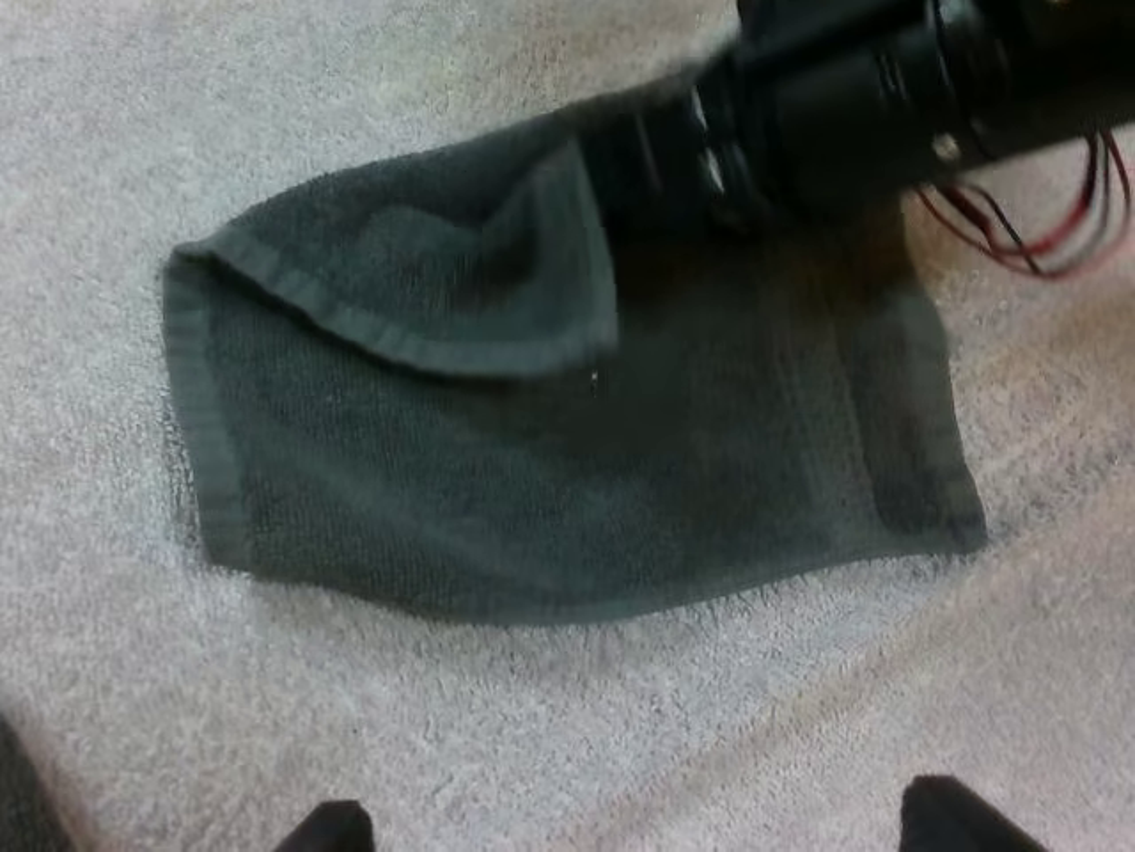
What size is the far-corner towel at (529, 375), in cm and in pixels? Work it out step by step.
Actual size ≈ 27.6 cm
Edges: (187, 441), (927, 300)
Size in pixels = √((927 - 187)² + (441 - 300)²) = 753 px
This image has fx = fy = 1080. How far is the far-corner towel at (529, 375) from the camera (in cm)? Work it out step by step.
Distance from the camera = focal length × actual size / size in pixels = 1080 × 27.6 / 753 = 39.6 cm
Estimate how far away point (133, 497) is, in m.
0.325
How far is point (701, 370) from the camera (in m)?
0.393
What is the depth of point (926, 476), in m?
0.401
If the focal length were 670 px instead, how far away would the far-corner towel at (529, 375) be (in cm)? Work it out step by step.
Distance from the camera = focal length × actual size / size in pixels = 670 × 27.6 / 753 = 24.6 cm
